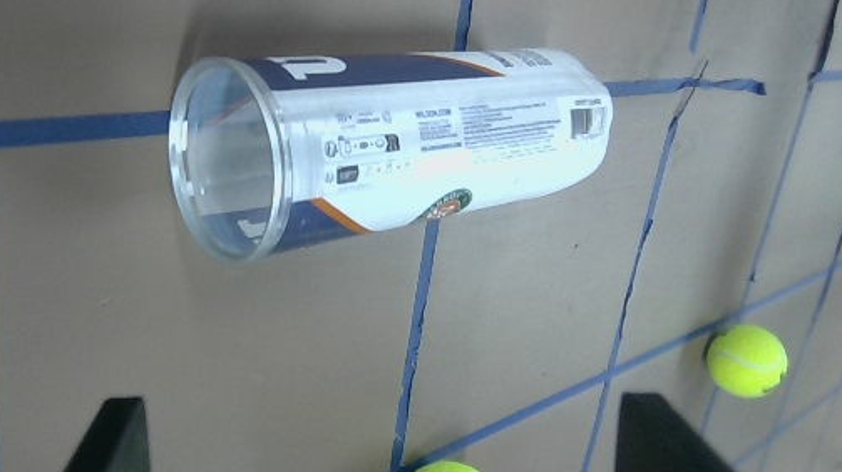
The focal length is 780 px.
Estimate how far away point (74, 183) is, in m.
0.296
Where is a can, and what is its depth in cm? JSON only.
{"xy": [298, 151], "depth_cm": 26.5}
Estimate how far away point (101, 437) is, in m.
0.124
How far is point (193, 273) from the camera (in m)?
0.344
